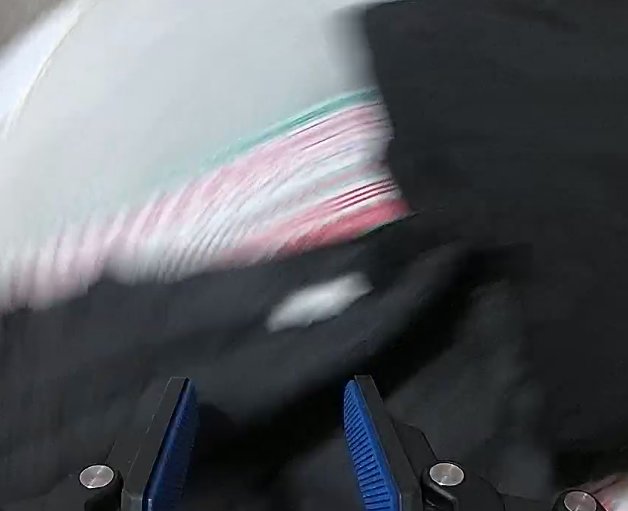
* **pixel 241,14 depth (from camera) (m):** 0.557
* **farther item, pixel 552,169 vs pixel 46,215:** pixel 46,215
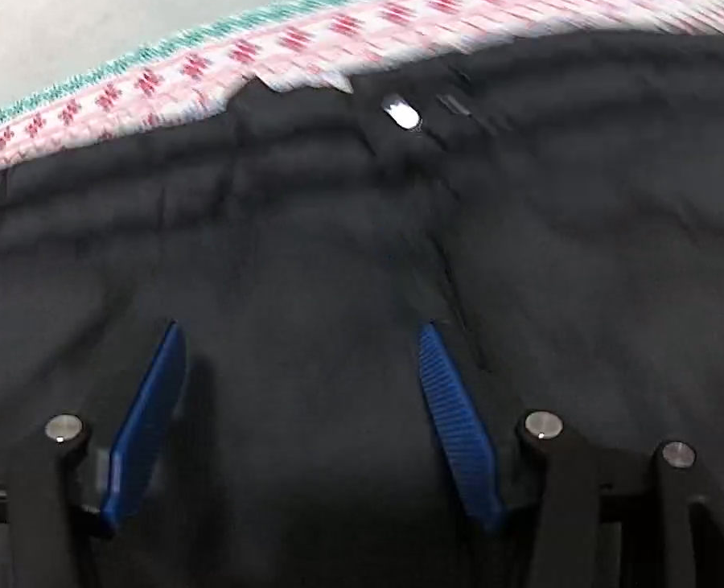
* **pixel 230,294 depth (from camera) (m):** 0.143
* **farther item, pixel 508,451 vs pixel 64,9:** pixel 64,9
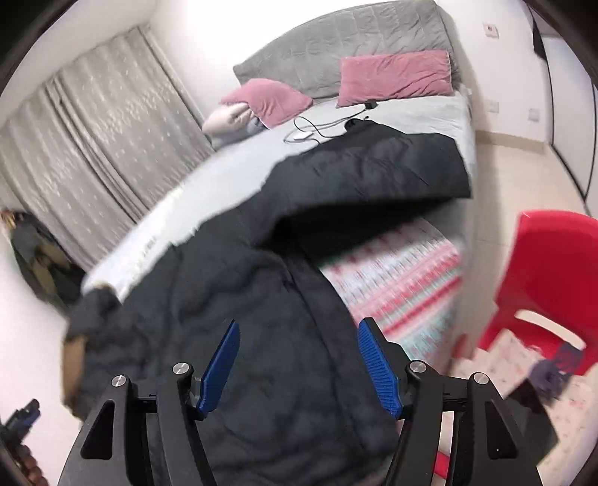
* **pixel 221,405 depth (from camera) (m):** 0.208
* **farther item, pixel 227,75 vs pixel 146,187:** pixel 146,187
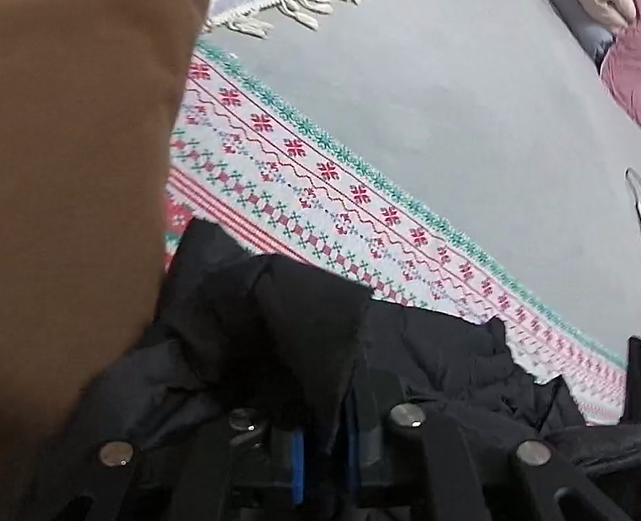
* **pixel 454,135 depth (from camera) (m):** 0.372
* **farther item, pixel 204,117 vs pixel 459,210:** pixel 459,210
